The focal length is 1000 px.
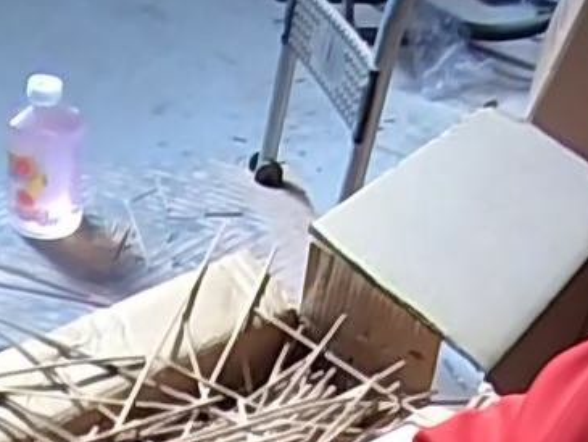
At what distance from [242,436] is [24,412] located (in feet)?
0.592

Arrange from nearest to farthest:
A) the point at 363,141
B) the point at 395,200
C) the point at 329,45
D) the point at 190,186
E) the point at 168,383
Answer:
the point at 395,200 → the point at 168,383 → the point at 363,141 → the point at 329,45 → the point at 190,186

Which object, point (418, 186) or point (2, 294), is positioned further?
point (2, 294)

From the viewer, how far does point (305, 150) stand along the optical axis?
168.2cm

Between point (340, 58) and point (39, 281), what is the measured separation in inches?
16.77

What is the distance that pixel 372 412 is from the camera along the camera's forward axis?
2.908 feet

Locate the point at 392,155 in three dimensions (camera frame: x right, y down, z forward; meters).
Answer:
(0.165, -0.110, 1.694)

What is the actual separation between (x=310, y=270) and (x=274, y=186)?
0.445 metres

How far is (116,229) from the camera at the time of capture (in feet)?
4.033

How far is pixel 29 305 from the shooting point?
1.084m

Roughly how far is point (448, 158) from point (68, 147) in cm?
55.8

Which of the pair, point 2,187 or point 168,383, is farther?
point 2,187

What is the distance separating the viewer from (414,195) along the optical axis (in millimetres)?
762

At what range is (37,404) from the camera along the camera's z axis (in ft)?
2.671

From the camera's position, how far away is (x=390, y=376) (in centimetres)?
89.5

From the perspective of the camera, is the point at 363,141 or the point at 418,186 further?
the point at 363,141

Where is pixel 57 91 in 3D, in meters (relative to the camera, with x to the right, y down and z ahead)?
(-0.274, -0.151, 1.138)

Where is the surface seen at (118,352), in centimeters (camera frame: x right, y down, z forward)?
(-15.9, 11.9, 89.2)

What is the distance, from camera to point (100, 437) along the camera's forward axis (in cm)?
79.7

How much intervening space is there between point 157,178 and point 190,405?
0.543 m

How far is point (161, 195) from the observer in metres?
1.309

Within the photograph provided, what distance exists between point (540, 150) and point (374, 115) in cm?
22.1

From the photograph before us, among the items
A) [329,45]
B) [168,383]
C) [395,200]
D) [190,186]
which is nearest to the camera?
[395,200]
